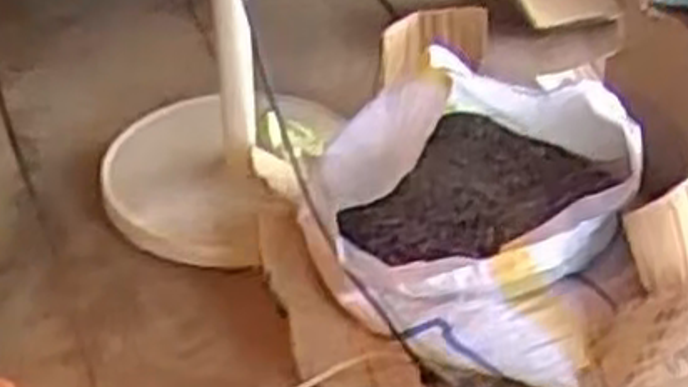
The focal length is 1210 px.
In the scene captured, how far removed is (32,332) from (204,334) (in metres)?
0.173

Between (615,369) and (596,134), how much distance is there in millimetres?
277

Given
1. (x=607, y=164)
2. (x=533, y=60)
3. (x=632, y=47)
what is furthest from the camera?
(x=533, y=60)

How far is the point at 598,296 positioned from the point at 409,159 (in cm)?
26.6

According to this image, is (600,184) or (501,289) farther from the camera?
(600,184)

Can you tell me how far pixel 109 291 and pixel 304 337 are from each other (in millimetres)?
242

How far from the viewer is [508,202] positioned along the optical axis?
1342mm

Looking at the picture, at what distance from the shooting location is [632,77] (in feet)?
4.888

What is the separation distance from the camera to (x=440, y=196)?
4.361 feet

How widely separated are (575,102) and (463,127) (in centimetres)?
15.0

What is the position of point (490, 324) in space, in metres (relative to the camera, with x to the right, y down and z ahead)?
(0.146, 0.131, 1.201)

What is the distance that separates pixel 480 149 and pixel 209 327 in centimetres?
35.5

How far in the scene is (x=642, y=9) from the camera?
5.080 ft

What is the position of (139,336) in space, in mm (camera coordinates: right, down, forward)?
(-214, 151, 1310)

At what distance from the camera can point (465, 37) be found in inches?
64.30

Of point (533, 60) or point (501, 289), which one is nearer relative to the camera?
point (501, 289)

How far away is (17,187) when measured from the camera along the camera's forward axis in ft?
5.205

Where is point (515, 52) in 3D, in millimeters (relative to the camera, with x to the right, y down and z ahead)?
(239, -198, 1688)

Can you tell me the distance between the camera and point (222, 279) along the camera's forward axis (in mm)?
1391

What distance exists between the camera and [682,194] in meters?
1.085

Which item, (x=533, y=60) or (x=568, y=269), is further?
(x=533, y=60)

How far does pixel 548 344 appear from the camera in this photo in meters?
1.204

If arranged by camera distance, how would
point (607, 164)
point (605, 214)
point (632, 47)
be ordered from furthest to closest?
point (632, 47)
point (607, 164)
point (605, 214)
